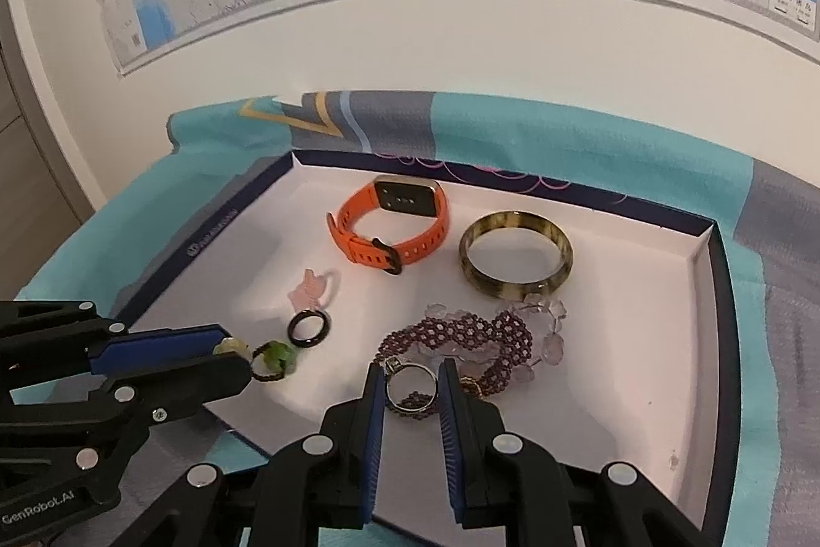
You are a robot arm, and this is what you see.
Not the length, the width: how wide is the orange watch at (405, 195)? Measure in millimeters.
Approximately 67 mm.

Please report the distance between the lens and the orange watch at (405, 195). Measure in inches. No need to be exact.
Close to 9 in.

